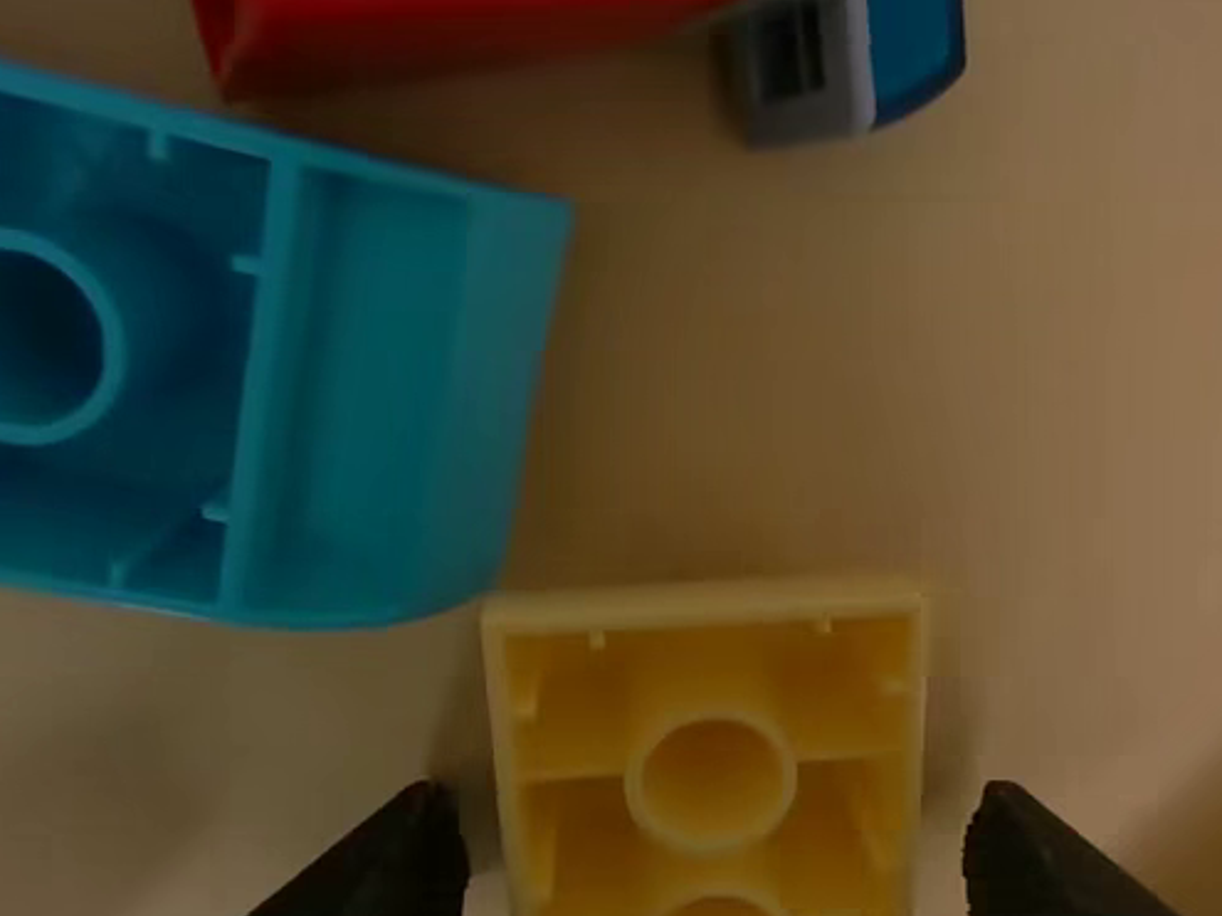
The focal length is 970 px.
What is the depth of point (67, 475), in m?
0.07
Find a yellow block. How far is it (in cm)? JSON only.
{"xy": [714, 850], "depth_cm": 7.6}
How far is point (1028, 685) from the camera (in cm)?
9.5
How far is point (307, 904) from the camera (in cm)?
6.7
